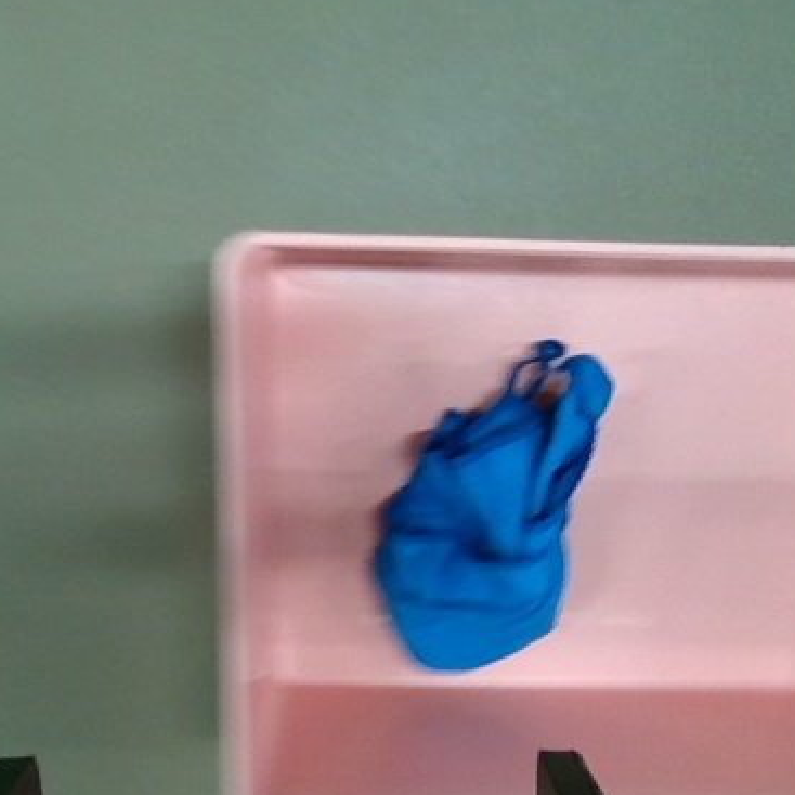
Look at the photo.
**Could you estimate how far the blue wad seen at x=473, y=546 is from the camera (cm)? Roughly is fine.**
Approximately 39 cm.

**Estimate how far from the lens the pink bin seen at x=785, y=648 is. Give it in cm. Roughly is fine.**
It's about 43 cm away.

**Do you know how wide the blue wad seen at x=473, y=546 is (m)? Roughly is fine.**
Probably around 0.07 m.

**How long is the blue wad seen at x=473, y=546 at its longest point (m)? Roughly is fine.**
Approximately 0.15 m.

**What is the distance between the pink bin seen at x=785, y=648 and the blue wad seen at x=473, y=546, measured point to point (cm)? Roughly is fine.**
Around 19 cm, point to point.

